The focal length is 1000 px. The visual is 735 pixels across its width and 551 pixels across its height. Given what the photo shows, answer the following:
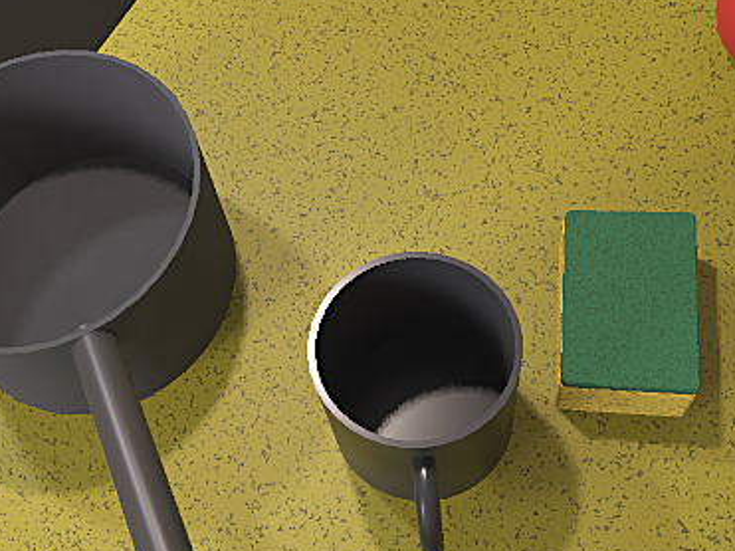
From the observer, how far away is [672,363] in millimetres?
466

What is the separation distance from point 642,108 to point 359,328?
0.684ft

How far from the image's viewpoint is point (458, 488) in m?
0.475

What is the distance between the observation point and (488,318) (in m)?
0.462

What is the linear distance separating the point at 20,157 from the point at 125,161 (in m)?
0.061

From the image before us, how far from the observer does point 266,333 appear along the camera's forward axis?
1.744 feet

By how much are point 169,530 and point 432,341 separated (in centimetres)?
19.1

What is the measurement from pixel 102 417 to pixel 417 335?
0.584 feet

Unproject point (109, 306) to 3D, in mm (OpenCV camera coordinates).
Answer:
(-143, 17, 543)

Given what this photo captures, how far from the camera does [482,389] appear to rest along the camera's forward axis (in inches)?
19.84

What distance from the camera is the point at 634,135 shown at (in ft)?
1.853

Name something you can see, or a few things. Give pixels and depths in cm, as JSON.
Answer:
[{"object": "sponge", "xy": [629, 312], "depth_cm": 47.9}, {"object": "pot", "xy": [52, 252], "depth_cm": 56.2}, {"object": "mug", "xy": [419, 377], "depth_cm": 50.9}]

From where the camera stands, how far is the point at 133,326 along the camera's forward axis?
0.454 meters

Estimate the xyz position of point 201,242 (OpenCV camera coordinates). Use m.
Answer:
(-0.080, -0.016, 0.475)

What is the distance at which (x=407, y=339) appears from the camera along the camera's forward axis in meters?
0.519
